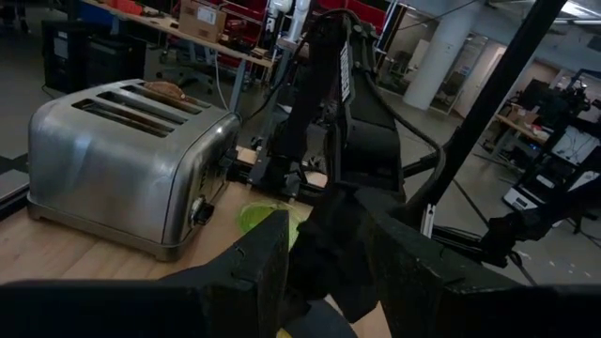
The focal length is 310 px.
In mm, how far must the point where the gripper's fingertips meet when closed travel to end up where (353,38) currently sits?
359

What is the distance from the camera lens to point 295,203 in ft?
2.44

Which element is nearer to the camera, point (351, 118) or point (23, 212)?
point (351, 118)

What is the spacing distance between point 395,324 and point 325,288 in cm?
24.7

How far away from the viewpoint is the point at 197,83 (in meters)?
3.67

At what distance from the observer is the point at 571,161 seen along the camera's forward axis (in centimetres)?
332.2

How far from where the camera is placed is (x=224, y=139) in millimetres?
536

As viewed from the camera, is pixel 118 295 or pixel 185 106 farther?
pixel 185 106

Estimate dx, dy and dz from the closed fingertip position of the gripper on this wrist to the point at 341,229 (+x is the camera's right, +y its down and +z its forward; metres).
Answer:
(0.027, 0.035, 0.177)

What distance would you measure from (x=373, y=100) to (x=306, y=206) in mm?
440

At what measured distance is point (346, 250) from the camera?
0.29 meters

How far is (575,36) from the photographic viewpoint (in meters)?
4.83

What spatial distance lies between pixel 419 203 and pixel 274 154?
366 millimetres

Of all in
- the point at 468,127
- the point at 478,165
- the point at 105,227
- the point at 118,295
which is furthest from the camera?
the point at 478,165

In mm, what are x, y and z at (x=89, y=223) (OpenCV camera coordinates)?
(-323, 79, 457)

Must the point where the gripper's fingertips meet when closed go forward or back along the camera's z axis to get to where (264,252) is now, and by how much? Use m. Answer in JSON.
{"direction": "back", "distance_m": 0.038}

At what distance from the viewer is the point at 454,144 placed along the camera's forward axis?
0.67 meters

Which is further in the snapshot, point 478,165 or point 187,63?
point 478,165

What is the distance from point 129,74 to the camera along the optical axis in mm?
2710

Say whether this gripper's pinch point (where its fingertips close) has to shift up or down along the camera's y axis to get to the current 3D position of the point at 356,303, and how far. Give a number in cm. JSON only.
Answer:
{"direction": "down", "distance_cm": 11.9}

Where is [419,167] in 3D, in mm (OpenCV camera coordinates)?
(268, -10, 695)

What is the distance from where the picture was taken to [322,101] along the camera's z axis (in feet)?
1.88

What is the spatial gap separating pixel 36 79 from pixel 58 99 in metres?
3.10

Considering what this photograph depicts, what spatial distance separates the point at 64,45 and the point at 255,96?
192.3 cm

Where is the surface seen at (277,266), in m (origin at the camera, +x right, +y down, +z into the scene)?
(-0.007, 0.026, 0.084)

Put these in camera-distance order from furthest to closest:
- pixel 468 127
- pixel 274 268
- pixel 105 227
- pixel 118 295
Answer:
pixel 468 127 → pixel 105 227 → pixel 274 268 → pixel 118 295

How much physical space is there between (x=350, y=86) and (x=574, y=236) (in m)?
4.83
